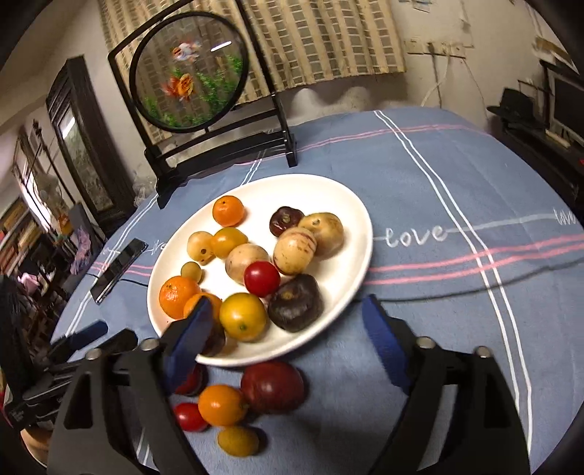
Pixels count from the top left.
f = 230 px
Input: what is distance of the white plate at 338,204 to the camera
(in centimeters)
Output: 24.2
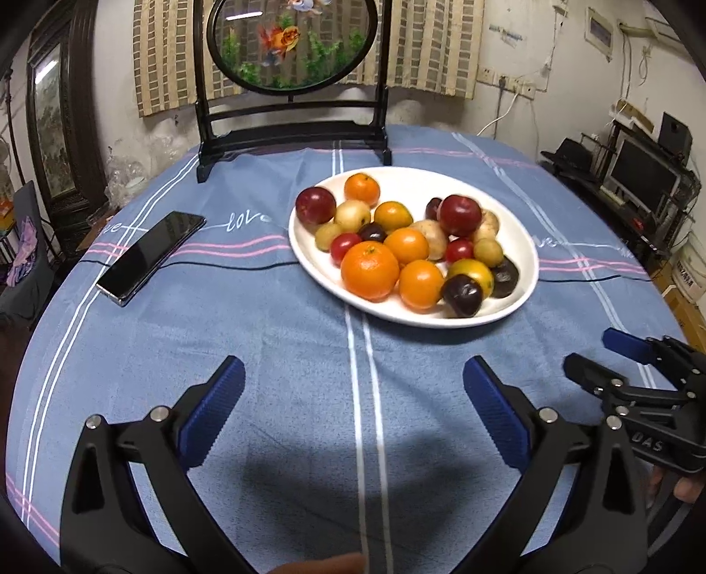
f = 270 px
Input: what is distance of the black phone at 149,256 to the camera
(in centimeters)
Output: 24.5
